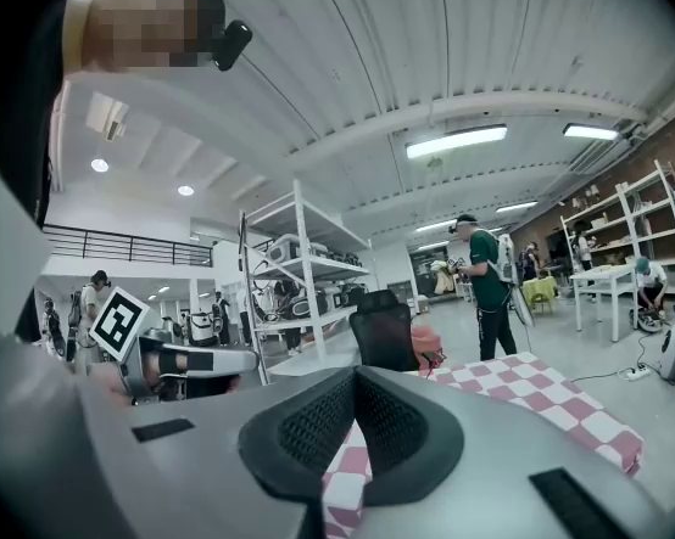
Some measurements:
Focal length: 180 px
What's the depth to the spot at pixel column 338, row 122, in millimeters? 1721 millimeters.
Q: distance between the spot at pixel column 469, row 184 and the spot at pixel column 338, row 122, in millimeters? 2838 millimeters.
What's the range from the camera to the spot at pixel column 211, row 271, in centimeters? 663.2 centimeters.
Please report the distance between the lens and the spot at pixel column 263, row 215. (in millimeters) 1457 millimeters.
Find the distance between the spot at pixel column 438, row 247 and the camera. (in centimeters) 548.2 centimeters.
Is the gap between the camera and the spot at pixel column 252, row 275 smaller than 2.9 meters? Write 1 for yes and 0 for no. 1
